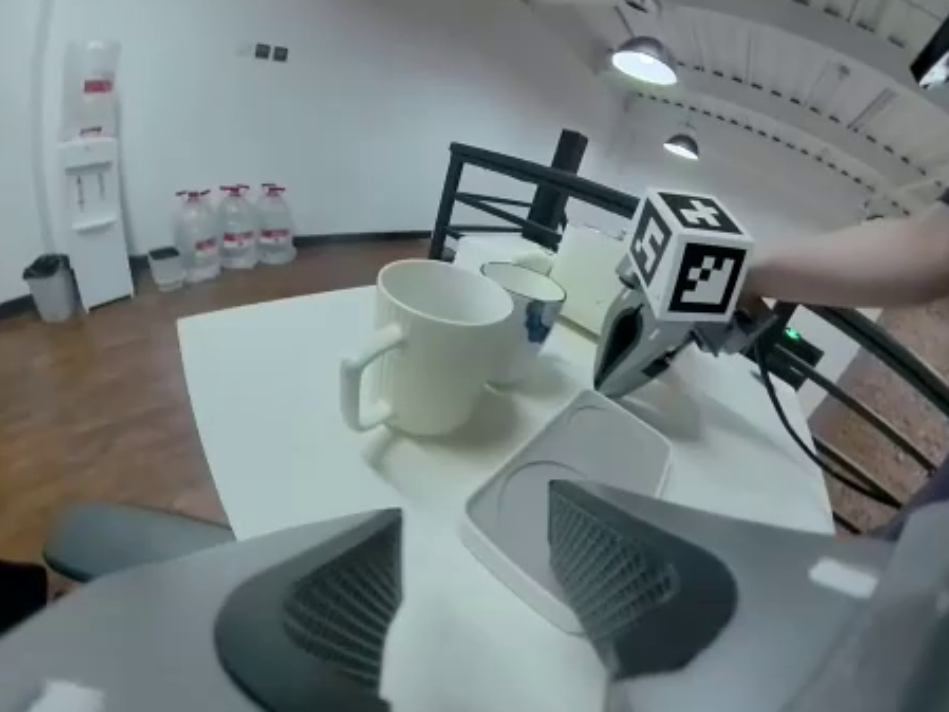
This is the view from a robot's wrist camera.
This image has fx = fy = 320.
If you measured straight from the grey tray at (594,440) to the plain white mug at (425,368) with a ruler, what would you get? [centimeters]
=> 14.0 centimeters
Tell me the actual length of the plain white mug at (425,368). [centimeters]
=> 11.4 centimeters
The grey tray at (594,440) and the plain white mug at (425,368): which is further from the camera?
=> the grey tray
